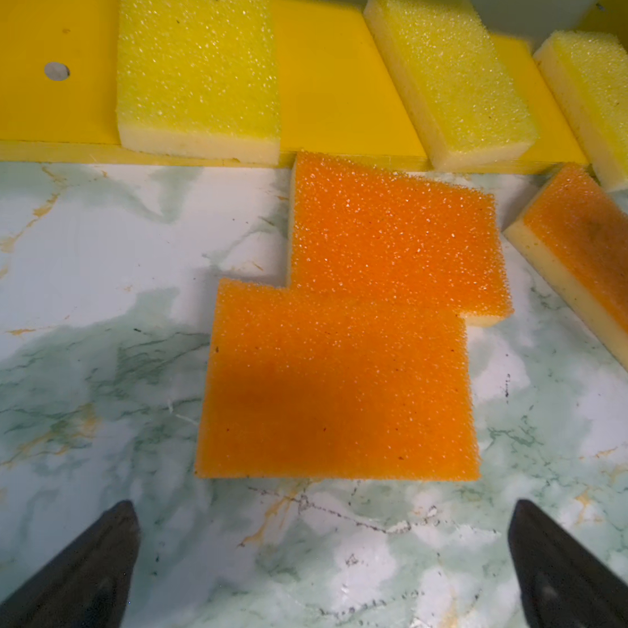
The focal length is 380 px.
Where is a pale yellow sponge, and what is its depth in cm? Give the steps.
Position in the image: (198, 86)
Edge pixels: (117, 75), (276, 75)
Span in the image = 276 - 117 = 159 px
Physical span ~ 6.9 cm
Depth = focal length * physical span / span in the image = 380 * 6.9 / 159 = 16.5 cm
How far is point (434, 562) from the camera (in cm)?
16.6
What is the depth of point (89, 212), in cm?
16.8
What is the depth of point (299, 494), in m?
0.16
